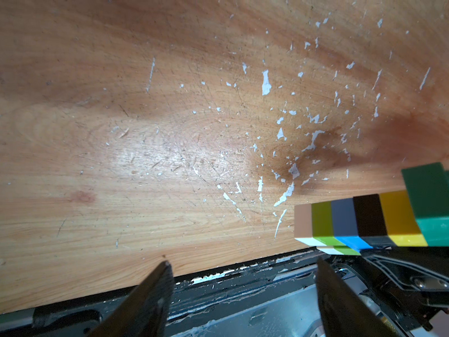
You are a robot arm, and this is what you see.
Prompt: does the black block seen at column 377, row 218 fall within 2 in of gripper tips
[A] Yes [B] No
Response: [B]

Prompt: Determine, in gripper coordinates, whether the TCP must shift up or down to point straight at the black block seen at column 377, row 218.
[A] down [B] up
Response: [A]

